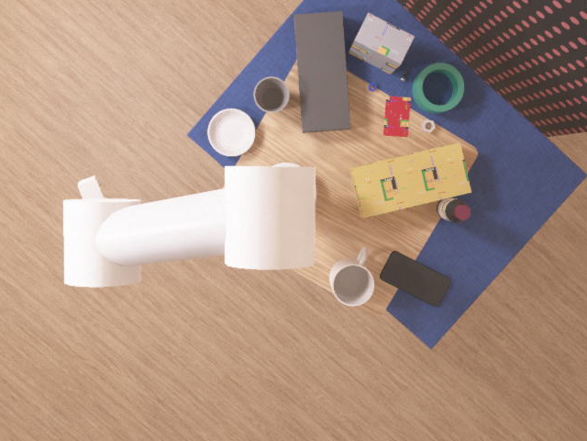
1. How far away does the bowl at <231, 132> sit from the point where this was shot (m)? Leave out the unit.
1.6
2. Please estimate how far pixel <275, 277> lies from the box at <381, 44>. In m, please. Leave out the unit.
1.1
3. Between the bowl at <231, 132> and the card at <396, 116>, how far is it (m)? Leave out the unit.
0.4
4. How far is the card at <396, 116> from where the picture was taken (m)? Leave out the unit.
1.6
